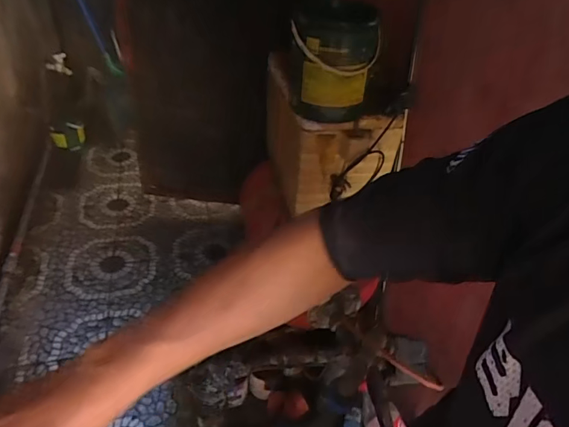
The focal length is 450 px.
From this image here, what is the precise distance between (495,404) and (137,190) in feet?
7.356

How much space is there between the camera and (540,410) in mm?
216

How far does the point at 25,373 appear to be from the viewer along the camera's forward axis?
59.53 inches

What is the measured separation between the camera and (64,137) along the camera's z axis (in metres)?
2.423

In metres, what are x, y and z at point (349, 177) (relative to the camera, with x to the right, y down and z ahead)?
(0.152, -0.083, 1.035)

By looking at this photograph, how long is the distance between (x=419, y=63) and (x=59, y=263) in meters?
1.606

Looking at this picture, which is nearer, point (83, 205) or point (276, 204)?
point (276, 204)

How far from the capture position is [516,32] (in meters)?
0.749

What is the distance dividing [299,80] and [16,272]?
147.7cm

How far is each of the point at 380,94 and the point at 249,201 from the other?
0.575 m

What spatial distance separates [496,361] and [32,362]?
5.433 feet

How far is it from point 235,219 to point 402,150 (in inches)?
47.42

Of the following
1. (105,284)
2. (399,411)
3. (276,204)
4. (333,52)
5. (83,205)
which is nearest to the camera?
(333,52)

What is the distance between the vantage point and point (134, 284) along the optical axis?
1.831 m

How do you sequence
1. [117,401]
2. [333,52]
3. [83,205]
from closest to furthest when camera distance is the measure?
[117,401] < [333,52] < [83,205]

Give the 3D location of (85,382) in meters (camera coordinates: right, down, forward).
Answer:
(-0.149, 0.126, 0.354)

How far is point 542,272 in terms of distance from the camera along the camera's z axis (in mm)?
230

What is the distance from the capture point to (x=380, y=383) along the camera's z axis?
926 millimetres

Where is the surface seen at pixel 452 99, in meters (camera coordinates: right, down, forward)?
(0.345, -0.234, 0.908)

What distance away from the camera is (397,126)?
3.282ft

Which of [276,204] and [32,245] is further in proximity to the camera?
[32,245]

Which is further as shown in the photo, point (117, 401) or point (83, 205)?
point (83, 205)

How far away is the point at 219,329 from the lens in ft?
1.255
